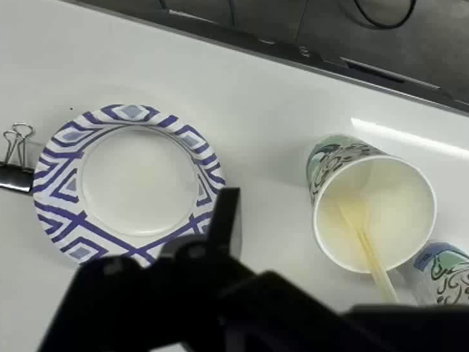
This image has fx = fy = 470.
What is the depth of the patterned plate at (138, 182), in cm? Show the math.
Physical size: about 15.0 cm
Edges: (44, 230), (203, 138)
Size in the image = sqrt((203 - 44)^2 + (230 - 138)^2) = 184 px
Distance from the camera = focal length * physical size / size in the image = 470 * 15.0 / 184 = 38.3 cm
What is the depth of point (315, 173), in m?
0.359
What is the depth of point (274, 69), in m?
0.399
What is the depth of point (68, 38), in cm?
37.5
